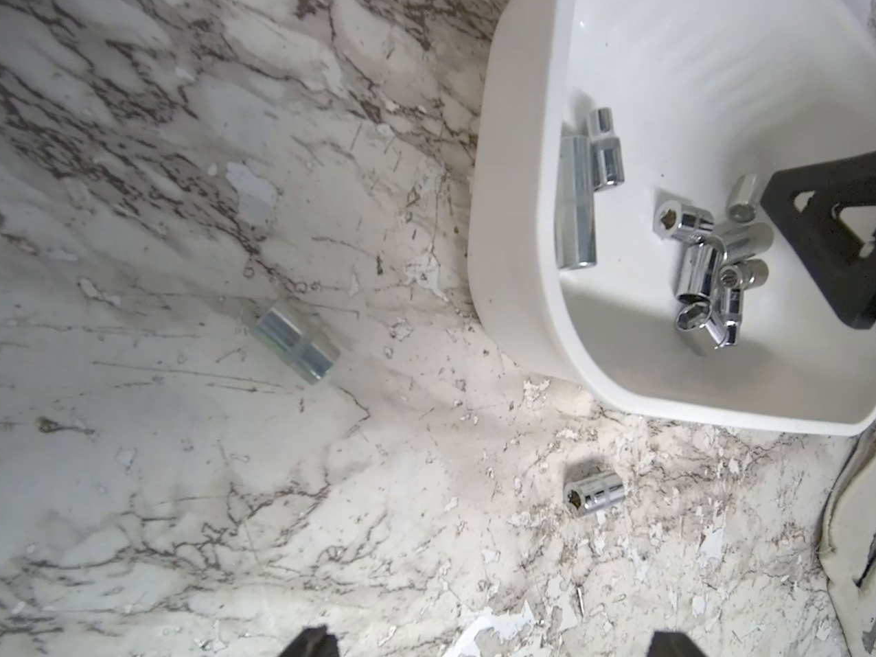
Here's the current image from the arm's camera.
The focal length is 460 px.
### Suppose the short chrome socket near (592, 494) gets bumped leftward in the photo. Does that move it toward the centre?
Yes.

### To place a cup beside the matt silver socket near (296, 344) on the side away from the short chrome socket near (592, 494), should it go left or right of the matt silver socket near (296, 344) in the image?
Left.

